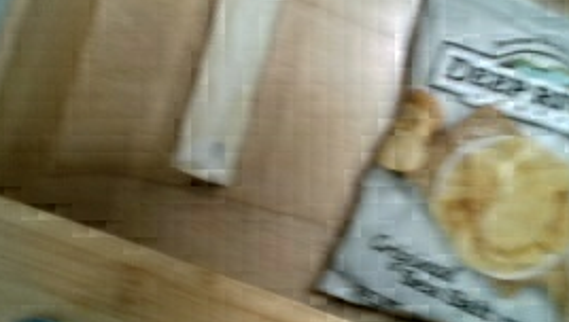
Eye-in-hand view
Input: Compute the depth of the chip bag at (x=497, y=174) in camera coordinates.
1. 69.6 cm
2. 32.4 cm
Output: 2
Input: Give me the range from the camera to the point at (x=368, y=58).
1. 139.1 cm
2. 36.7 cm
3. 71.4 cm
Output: 2
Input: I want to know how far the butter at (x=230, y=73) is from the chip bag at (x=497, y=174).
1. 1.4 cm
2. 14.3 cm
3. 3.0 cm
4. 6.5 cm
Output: 2
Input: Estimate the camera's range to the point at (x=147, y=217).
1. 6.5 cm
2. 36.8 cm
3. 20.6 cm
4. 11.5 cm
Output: 2
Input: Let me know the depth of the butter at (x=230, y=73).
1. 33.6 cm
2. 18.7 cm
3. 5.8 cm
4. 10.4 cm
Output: 1
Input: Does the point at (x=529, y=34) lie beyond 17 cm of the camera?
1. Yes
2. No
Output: 1
